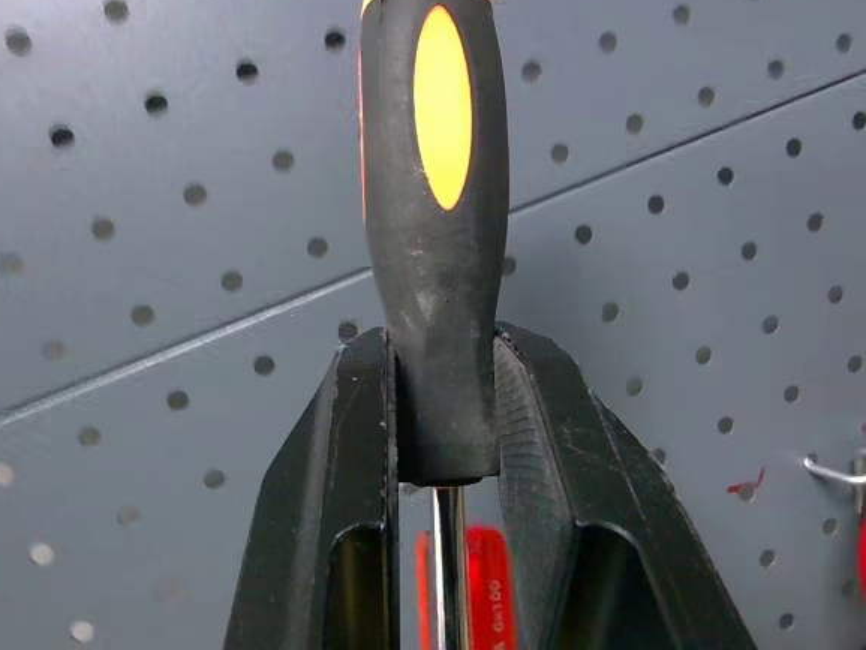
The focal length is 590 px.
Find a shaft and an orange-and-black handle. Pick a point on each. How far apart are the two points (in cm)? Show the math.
Shaft: pixel (448, 499), depth ≈ 9.3 cm
Orange-and-black handle: pixel (435, 159), depth ≈ 8.9 cm
Offset across the image ≈ 5.3 cm
Depth offset = 9.3 − 8.9 = 0.4 cm
Distance = √(offset across the image² + depth offset²) = √(5.3² + 0.4²) = 5.3 cm
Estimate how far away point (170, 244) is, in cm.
17.9
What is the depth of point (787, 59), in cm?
20.8
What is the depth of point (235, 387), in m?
0.185
